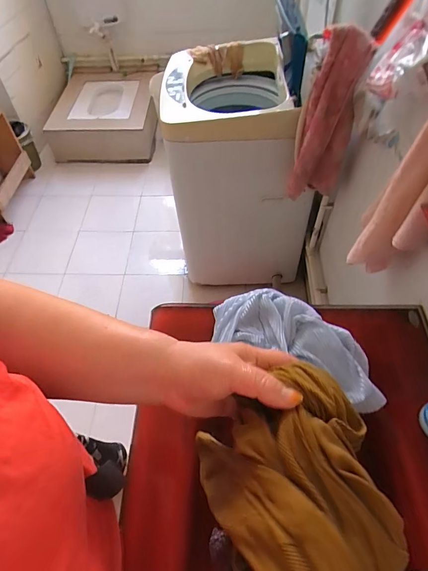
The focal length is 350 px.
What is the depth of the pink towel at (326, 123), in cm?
88.0
